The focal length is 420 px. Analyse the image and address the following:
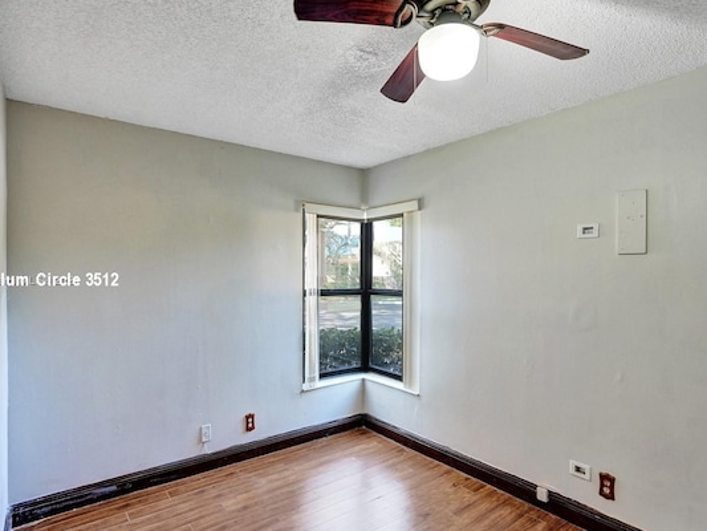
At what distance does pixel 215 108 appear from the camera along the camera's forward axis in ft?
7.97

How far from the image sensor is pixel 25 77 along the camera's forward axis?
2.01 metres

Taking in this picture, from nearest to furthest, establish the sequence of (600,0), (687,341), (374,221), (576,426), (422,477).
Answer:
1. (600,0)
2. (687,341)
3. (576,426)
4. (422,477)
5. (374,221)

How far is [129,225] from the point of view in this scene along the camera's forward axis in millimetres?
2606

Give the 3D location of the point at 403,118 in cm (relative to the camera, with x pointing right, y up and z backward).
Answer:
(31, 91, -266)

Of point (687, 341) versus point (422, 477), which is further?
point (422, 477)

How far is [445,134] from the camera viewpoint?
117 inches

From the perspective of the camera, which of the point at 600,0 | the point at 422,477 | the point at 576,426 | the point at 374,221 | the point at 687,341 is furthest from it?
the point at 374,221

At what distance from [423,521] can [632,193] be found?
2.10 metres

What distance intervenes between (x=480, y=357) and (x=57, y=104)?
304 centimetres

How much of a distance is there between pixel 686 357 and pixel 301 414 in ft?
8.41

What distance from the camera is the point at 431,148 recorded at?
327 centimetres

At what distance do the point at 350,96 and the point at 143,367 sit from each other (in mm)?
2097

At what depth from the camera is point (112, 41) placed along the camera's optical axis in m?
1.73

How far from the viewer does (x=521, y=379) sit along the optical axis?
2.69 metres

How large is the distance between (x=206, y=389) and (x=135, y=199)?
137 centimetres

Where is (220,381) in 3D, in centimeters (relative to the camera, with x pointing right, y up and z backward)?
(-97, -85, -298)

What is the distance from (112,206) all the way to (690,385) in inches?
129

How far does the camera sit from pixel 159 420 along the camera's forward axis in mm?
2697

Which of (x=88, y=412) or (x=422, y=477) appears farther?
(x=422, y=477)

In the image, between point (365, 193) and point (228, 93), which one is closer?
point (228, 93)

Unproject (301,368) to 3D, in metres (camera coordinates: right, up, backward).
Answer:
(-0.43, -0.86, -3.44)

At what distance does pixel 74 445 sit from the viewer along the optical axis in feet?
7.83
